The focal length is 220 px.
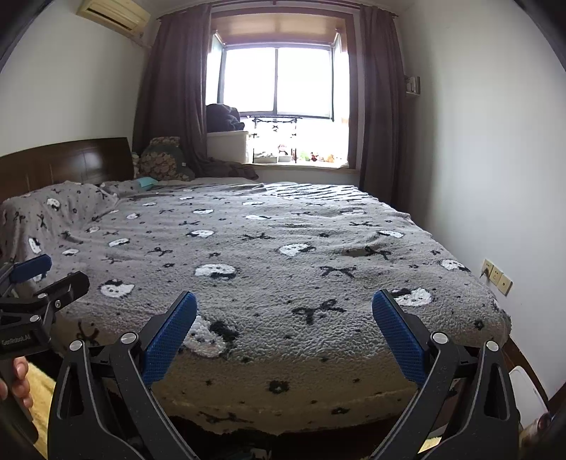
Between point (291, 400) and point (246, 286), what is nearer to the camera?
point (291, 400)

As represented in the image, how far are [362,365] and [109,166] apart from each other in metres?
1.979

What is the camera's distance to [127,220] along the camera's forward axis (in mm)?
795

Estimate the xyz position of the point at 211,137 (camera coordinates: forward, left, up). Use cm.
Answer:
(177.9, 64.2, 87.1)

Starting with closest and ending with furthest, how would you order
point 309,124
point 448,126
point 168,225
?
1. point 168,225
2. point 448,126
3. point 309,124

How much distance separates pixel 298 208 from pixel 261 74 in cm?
227.5

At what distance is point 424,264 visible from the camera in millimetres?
471

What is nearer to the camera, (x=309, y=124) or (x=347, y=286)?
(x=347, y=286)

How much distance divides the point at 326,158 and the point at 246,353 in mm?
2534

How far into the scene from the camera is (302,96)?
2.285 m

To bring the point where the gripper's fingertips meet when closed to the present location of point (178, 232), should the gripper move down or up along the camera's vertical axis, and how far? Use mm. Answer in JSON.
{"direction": "up", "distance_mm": 37}

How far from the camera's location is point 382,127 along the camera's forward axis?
5.144ft

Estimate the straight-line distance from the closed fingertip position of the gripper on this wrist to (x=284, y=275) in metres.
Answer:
0.326

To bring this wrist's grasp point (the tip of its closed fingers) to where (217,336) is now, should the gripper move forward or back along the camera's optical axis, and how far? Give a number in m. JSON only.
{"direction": "forward", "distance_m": 0.159}

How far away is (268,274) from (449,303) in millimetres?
383

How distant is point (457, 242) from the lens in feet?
3.718

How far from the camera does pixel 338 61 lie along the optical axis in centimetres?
189.6

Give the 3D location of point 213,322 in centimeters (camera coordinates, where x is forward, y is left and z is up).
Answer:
(31.1, 10.9, -14.0)

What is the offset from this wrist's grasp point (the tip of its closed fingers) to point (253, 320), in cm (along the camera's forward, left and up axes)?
(19.2, 4.7, -10.1)

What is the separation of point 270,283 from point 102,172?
168.6 centimetres

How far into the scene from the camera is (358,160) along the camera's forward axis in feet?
6.009

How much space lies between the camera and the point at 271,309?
1.138 ft

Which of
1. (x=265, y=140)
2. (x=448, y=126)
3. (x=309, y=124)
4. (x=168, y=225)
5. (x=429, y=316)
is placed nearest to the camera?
(x=429, y=316)

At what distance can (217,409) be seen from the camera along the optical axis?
10.20 inches

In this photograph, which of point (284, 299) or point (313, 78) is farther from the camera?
point (313, 78)

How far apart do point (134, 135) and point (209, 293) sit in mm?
2073

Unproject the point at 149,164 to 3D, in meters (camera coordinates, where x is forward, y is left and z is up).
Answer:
(1.618, 1.186, 0.611)
